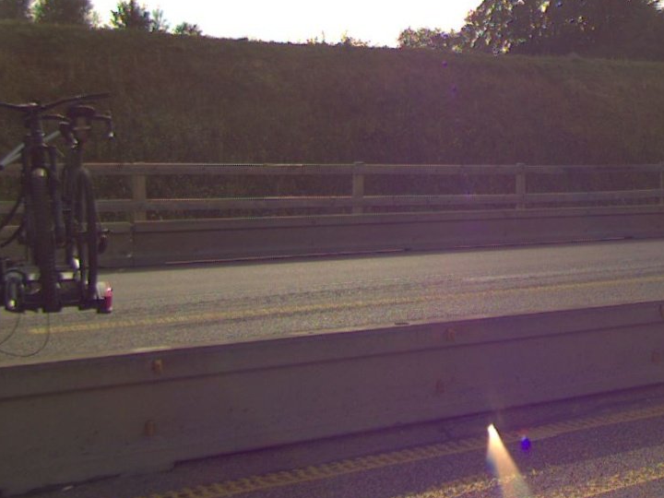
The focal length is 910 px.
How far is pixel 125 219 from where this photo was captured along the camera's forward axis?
5.13m

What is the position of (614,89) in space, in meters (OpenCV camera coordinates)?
(20.35, -10.91, 62.76)

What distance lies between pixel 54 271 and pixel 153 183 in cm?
67

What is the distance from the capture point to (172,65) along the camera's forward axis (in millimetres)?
50293

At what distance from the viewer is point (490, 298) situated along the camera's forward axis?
26.9ft

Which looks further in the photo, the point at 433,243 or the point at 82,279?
the point at 433,243

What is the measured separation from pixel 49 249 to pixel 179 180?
0.75 meters

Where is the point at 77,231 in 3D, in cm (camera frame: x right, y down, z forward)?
(-131, -10, 502)

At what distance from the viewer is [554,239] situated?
518 inches

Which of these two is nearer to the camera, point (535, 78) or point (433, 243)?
point (433, 243)

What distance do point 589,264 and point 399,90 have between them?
4477 cm

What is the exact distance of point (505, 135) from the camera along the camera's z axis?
176 feet

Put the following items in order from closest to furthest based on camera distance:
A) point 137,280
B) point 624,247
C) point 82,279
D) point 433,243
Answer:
point 82,279, point 137,280, point 624,247, point 433,243

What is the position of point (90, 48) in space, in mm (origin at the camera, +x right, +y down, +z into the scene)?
(-12571, -10281, 49542)

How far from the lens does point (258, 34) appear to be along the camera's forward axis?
5567 cm

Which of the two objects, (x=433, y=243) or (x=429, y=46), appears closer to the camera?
(x=433, y=243)

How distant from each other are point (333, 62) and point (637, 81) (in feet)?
82.0

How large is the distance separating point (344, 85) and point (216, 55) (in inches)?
293

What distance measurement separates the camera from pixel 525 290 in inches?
341

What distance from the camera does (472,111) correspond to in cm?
5329

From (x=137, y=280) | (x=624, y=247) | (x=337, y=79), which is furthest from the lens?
(x=337, y=79)

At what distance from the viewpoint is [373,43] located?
192 ft

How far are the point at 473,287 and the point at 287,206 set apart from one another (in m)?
3.15
